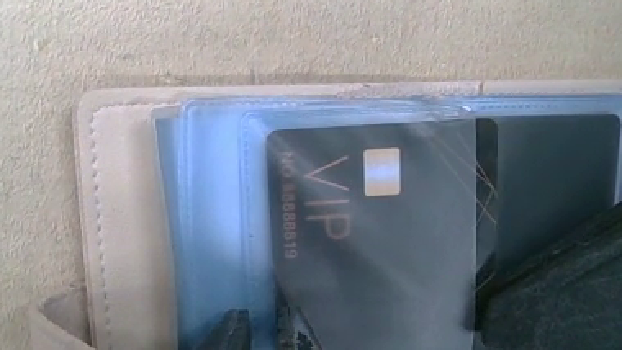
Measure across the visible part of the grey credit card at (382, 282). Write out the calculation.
Actual span ≈ 5.1 cm
Opposite edges: (277, 282), (475, 282)
Span in pixels = 475 - 277 = 198 px
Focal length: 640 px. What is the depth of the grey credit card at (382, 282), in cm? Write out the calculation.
Depth = focal length · actual span / span in pixels = 640 · 5.1 / 198 = 16.5 cm
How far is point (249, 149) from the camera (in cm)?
14.2
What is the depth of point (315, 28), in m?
0.149
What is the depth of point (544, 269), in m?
0.144
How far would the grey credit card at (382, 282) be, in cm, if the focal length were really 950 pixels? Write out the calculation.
Depth = focal length · actual span / span in pixels = 950 · 5.1 / 198 = 24.5 cm
